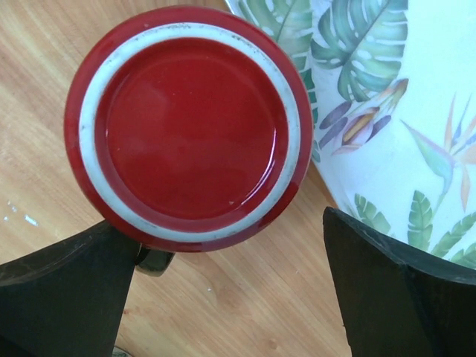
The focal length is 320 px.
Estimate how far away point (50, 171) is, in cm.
18.0
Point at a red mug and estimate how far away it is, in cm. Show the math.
Location: (189, 124)
Edges: (64, 129), (312, 129)
Apparent size = 312 - 64 = 248 px
Actual size ≈ 7.6 cm
Distance from the camera = focal length × actual size / apparent size = 320 × 7.6 / 248 = 9.8 cm
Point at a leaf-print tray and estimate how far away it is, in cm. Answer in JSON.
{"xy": [432, 158], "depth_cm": 19.9}
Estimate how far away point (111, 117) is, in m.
0.10
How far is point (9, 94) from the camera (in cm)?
16.8
